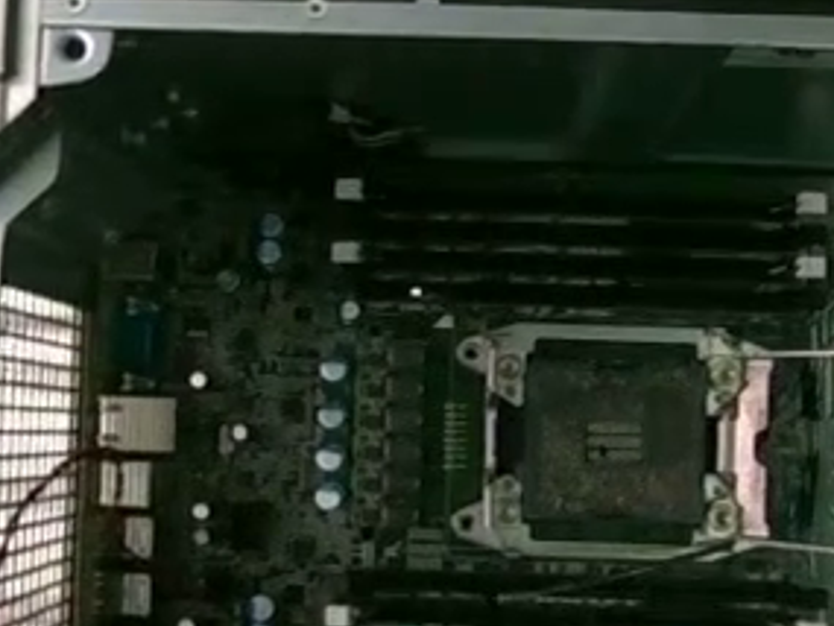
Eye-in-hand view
- the cpu socket at [621, 437] width estimate (centimeters): 8.8
- camera depth of the motherboard at [718, 408] (centimeters): 37.6
- dist the cpu socket at [621, 437] to the motherboard at [718, 408] (centimeters): 3.3
